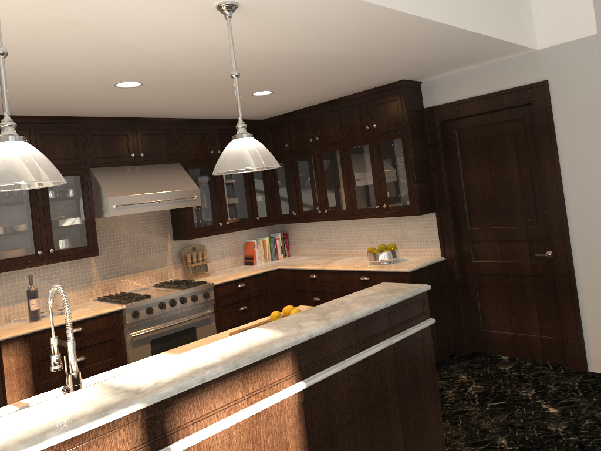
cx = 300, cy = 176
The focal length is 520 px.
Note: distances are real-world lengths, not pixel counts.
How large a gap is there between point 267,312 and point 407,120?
248 centimetres

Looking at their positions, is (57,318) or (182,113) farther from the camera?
(182,113)

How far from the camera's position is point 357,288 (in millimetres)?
4917

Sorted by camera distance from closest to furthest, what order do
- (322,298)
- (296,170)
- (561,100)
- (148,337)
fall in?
(561,100), (148,337), (322,298), (296,170)

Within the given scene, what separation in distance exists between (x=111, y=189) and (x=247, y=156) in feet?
8.78

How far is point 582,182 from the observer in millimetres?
4035

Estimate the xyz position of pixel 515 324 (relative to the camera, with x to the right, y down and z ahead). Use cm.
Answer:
(190, 131, 458)

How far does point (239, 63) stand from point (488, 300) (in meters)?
3.11

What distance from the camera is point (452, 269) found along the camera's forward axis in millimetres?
4864

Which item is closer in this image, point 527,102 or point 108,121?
point 527,102

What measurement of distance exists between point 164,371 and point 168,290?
3.15 meters

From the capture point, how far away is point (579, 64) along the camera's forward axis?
3997 millimetres

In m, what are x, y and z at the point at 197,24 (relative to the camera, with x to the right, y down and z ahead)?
(-0.53, -0.77, 2.65)

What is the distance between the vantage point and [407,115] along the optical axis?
4764 millimetres

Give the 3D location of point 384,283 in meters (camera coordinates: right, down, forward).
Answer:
(0.49, 0.62, 3.02)

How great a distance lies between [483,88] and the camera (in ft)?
14.9

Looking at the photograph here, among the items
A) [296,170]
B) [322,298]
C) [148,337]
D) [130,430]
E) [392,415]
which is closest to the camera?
[130,430]

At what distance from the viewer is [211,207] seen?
5.53 meters

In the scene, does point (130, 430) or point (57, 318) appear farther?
point (57, 318)

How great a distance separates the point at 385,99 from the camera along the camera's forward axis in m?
4.92

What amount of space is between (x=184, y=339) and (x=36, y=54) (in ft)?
9.70

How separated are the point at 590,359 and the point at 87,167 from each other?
449cm

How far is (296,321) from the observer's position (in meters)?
2.38
